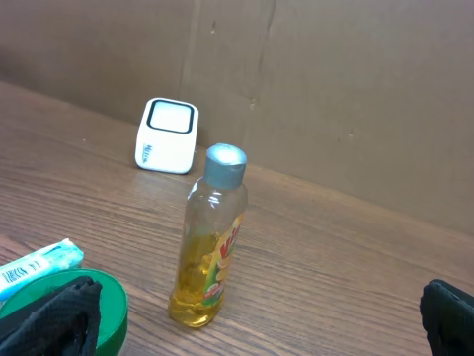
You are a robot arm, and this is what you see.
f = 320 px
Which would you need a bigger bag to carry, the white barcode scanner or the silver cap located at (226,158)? the white barcode scanner
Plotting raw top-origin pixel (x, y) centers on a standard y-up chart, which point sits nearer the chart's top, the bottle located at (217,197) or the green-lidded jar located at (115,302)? the green-lidded jar
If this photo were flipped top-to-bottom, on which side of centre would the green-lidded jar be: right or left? left
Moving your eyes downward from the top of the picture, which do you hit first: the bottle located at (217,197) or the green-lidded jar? the bottle
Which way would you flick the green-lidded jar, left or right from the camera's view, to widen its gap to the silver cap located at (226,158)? left
